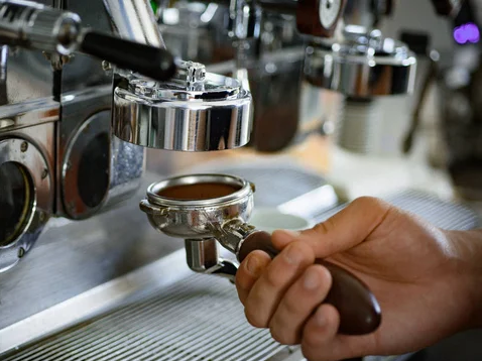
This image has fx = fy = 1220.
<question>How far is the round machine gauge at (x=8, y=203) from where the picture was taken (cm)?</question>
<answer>Seen from the camera, the round machine gauge at (x=8, y=203) lies at a depth of 94.5 cm.</answer>
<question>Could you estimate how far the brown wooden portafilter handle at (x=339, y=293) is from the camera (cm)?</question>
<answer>The brown wooden portafilter handle at (x=339, y=293) sits 78.4 cm from the camera.</answer>
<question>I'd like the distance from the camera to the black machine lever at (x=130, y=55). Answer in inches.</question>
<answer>The depth of the black machine lever at (x=130, y=55) is 28.1 in.</answer>
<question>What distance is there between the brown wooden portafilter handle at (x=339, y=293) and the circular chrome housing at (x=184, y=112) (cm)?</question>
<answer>The real-world distance between the brown wooden portafilter handle at (x=339, y=293) and the circular chrome housing at (x=184, y=112) is approximately 16.3 cm.</answer>
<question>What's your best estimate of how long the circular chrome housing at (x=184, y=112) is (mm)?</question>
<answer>The estimate for the length of the circular chrome housing at (x=184, y=112) is 95 mm.</answer>
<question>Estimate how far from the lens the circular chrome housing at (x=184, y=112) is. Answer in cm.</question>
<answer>The circular chrome housing at (x=184, y=112) lies at roughly 82.9 cm from the camera.</answer>
